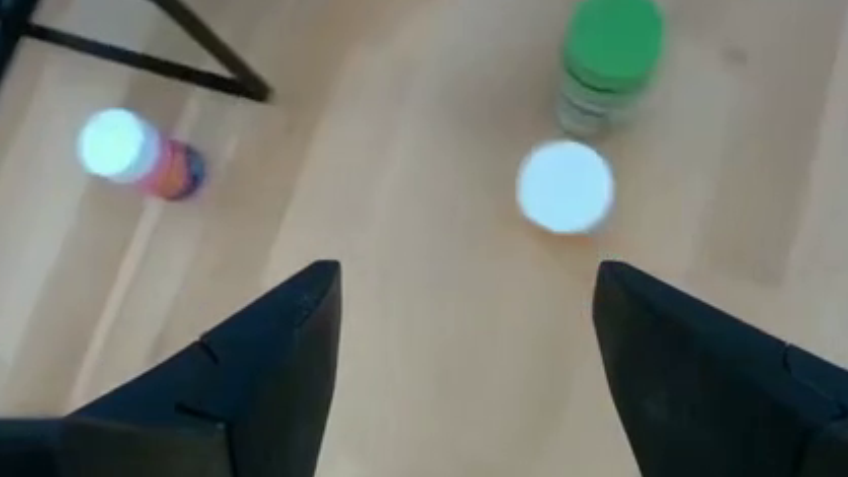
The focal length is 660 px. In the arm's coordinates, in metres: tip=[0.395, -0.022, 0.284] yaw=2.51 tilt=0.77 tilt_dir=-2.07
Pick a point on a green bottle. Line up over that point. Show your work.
Green bottle: pixel (611, 55)
Where the gripper would land: (493, 423)
Gap right in the picture: about 0.065 m
Gap up in the picture: about 0.152 m
Picture right, in the arm's axes = (cos(yaw), sin(yaw)) = (cos(2.51), sin(2.51)) = (-0.807, 0.590)
Picture up, in the arm's axes = (-sin(yaw), cos(yaw)) = (-0.590, -0.807)
Move = gap right * picture right + gap up * picture up = 0.065 * (-0.807, 0.590) + 0.152 * (-0.590, -0.807) = (-0.142, -0.084) m
Target = tip + move = (0.395, -0.022) + (-0.142, -0.084) = (0.253, -0.106) m
Length of the move = sqrt((-0.142)^2 + (-0.084)^2) = 0.165 m
Lined up before moving (within 0.02 m)? 0.165 >= 0.02, so no
